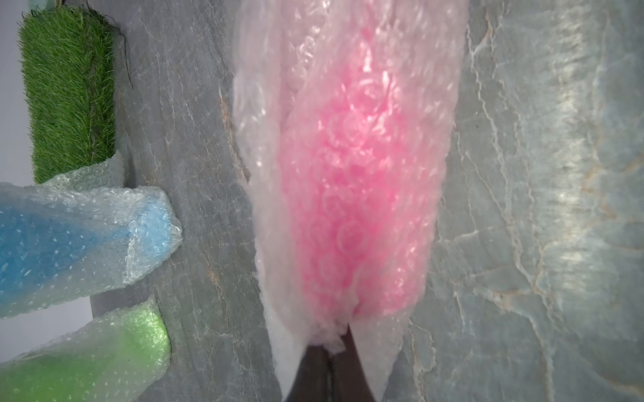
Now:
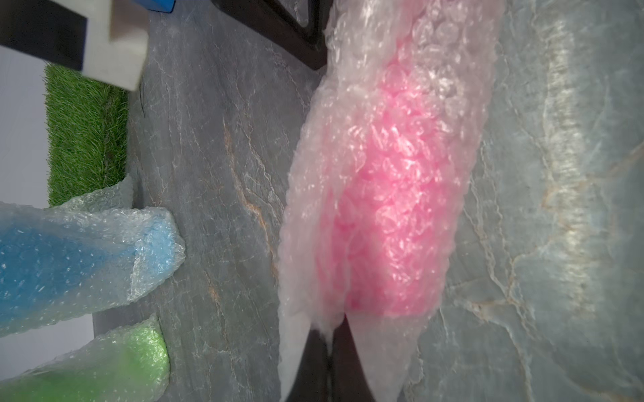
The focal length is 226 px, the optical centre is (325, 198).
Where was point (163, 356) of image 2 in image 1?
[163, 337]
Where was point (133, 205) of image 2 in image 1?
[124, 184]
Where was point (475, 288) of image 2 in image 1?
[498, 277]
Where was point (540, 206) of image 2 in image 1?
[579, 189]
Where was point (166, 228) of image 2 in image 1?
[161, 209]
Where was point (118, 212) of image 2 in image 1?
[108, 191]
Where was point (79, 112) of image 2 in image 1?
[60, 81]
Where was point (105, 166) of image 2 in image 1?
[92, 142]
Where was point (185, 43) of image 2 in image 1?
[174, 1]
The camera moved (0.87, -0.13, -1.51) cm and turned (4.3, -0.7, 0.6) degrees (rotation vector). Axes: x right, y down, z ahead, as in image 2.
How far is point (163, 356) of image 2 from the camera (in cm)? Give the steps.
Same point in image 1: (163, 337)
Lens distortion: small, but non-square pixels can throw off triangulation
Depth: about 30.2 cm
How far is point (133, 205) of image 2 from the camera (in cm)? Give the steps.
Same point in image 1: (124, 184)
Lens distortion: small
With the camera's turn undone = (124, 184) rotated by (-4.3, 0.7, -0.6) degrees = (129, 203)
Disparity in x = 129 - 133 = -4 px, too small to triangulate
Depth: about 33.5 cm
